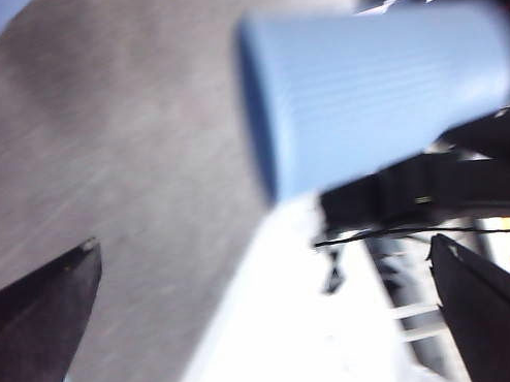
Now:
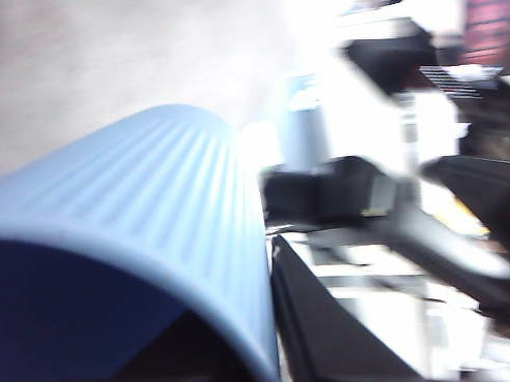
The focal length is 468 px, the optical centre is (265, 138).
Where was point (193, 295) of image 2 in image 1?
moved
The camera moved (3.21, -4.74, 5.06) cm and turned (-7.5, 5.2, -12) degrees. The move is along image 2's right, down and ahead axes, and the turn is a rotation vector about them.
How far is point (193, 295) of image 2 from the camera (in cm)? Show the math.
Match in image 1: it moved, so can't triangulate
Depth by eye ~ 6.9 cm
